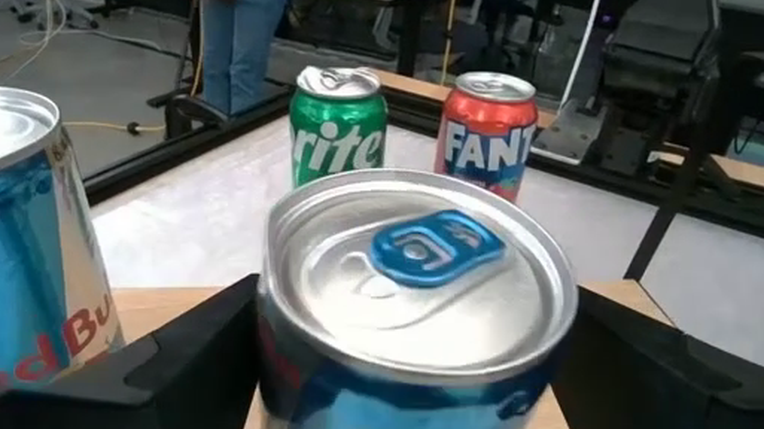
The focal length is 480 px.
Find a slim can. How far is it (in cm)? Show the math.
Pixel: (417, 294)
Edges: (259, 321), (572, 321)
Span in pixels = 572 − 259 = 313 px
Actual span ≈ 5.0 cm
Depth = focal length × actual span ÷ span in pixels = 480 × 5.0 ÷ 313 = 7.7 cm
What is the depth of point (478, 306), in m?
0.078
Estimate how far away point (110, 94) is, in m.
2.865
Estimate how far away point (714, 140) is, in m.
0.240
